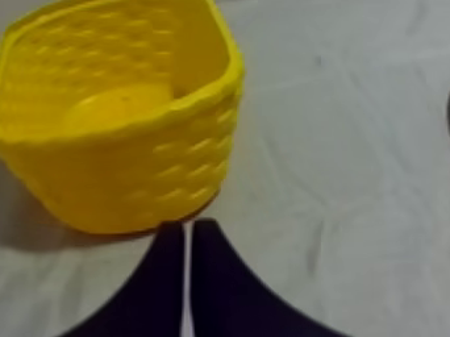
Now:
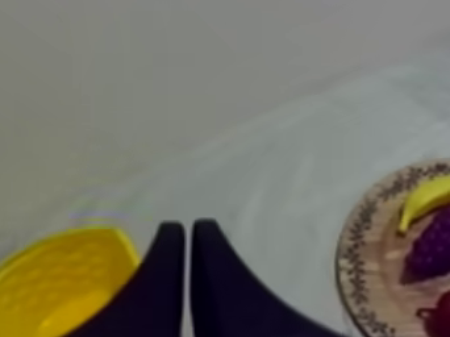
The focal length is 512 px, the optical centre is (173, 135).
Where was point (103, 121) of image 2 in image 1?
out of view
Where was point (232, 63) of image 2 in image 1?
out of view
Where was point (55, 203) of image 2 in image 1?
hidden
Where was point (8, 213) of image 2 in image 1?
hidden
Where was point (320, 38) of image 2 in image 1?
out of view
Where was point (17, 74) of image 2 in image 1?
out of view
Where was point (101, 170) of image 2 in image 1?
out of view
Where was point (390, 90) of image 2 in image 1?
out of view
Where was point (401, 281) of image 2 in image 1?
out of view
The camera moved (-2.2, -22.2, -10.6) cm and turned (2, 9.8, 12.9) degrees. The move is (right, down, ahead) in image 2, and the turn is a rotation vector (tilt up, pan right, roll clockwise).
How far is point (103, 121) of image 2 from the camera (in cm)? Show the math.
In image 1: out of view, so can't triangulate
Depth by eye ≈ 73.4 cm
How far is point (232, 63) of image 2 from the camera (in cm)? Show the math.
In image 1: out of view, so can't triangulate
Depth by eye ≈ 76.3 cm
